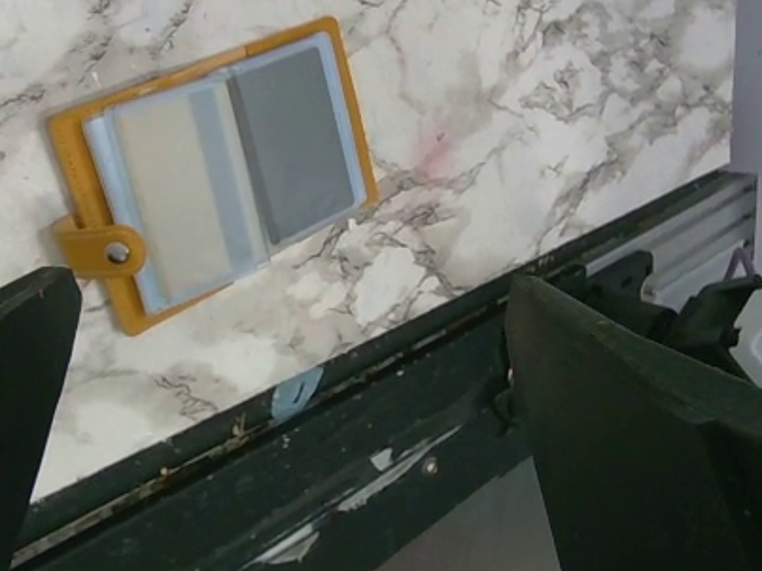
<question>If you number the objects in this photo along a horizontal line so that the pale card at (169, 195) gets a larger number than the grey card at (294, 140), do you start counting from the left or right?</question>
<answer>right</answer>
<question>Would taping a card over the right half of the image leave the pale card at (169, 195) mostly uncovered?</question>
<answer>yes</answer>
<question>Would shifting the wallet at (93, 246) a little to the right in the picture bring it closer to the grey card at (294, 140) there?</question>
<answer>yes</answer>
